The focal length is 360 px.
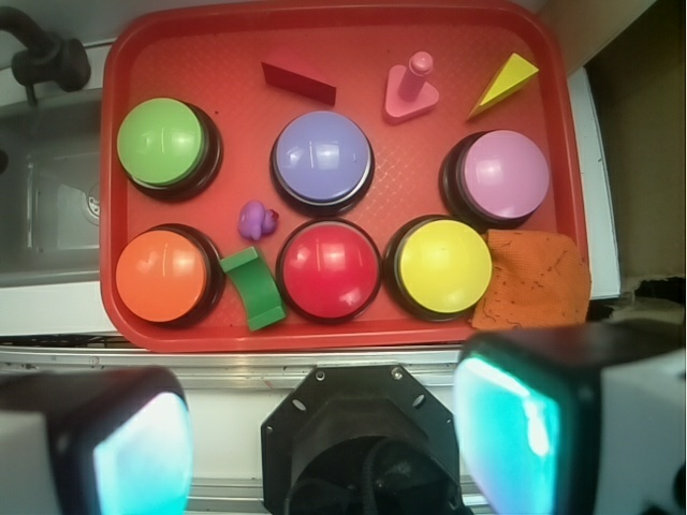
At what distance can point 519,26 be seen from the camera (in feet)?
1.14

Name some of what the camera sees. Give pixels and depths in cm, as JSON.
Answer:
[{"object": "pink button", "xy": [501, 174], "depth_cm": 30.9}, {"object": "red tray", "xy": [558, 140], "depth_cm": 33.8}, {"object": "orange cloth", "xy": [535, 278], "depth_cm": 31.3}]

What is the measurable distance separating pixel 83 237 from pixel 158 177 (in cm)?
11.9

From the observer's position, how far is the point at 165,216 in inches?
13.66

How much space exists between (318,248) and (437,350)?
0.486 ft

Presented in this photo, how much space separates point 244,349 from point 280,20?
0.33 metres

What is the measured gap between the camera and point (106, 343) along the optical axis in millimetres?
350

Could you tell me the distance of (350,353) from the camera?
0.33 m

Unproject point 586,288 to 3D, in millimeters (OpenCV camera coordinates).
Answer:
(242, 24, 316)

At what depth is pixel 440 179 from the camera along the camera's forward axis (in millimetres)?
347

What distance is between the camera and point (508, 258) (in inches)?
12.39

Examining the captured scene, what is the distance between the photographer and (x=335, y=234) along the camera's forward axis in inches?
12.42

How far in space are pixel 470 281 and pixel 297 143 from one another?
0.644 ft

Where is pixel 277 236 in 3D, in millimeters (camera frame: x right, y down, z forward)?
(-48, -26, 348)

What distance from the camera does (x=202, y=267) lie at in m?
0.31
